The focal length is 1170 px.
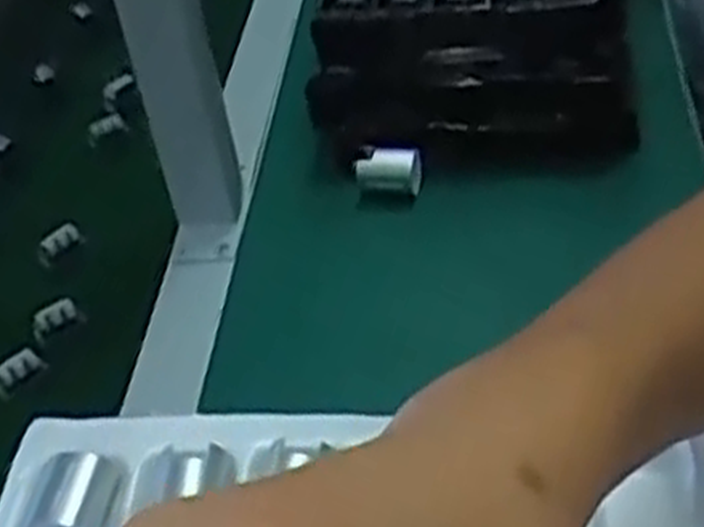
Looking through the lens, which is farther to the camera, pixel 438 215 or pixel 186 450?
pixel 438 215

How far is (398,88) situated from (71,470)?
1.282 ft

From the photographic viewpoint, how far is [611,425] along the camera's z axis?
27.8 cm

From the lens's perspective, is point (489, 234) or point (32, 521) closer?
point (32, 521)

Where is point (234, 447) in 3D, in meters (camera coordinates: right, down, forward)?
(-0.048, 0.075, 0.492)

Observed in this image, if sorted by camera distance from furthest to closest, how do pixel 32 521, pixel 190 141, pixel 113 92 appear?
pixel 113 92, pixel 190 141, pixel 32 521

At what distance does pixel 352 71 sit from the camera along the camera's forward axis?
784 mm

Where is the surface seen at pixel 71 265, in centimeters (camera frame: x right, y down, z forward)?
(-17.9, 0.0, 76.8)

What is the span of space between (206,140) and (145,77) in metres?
0.055

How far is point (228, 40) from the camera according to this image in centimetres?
108.1

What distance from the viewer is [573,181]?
2.560 ft

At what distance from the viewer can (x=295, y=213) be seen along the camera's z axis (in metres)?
0.779

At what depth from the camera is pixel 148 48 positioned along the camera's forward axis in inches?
27.31

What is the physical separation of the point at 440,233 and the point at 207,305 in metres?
0.160

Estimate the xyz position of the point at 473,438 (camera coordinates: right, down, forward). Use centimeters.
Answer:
(2.6, 3.7, 24.9)

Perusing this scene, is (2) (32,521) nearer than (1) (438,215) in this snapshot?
Yes

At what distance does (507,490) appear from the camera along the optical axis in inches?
9.65

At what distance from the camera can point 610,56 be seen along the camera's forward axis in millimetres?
751

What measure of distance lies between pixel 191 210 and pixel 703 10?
2.211ft

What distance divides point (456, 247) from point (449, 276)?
22 mm

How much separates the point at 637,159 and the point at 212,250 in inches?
11.53

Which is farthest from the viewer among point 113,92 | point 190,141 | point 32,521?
point 113,92

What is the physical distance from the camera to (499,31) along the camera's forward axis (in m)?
0.776
